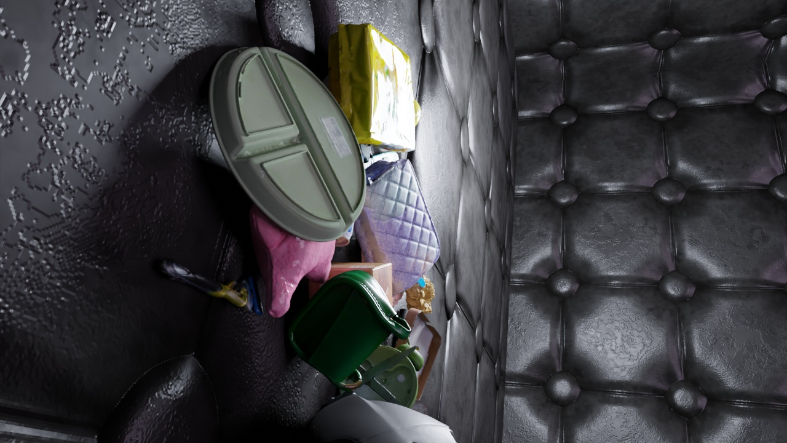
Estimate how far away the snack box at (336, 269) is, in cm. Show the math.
Edge pixels: (308, 281), (392, 284)
Real size ≈ 11.5 cm
Size in the image = √((392 - 308)² + (284 - 281)²) = 84 px
Focal length ≈ 560 px
Depth = focal length × real size / size in the image = 560 × 11.5 / 84 = 76.7 cm
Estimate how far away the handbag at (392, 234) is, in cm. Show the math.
Edge pixels: (370, 165), (413, 285)
Real size ≈ 20.2 cm
Size in the image = √((413 - 370)² + (285 - 165)²) = 127 px
Depth = focal length × real size / size in the image = 560 × 20.2 / 127 = 89.1 cm
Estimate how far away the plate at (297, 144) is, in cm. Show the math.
Edge pixels: (228, 50), (344, 234)
Real size ≈ 23.6 cm
Size in the image = √((344 - 228)² + (234 - 50)²) = 218 px
Depth = focal length × real size / size in the image = 560 × 23.6 / 218 = 60.6 cm
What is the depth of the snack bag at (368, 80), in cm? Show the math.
Edge pixels: (363, 23), (390, 150)
Real size ≈ 19.2 cm
Size in the image = √((390 - 363)² + (150 - 23)²) = 130 px
Depth = focal length × real size / size in the image = 560 × 19.2 / 130 = 82.7 cm
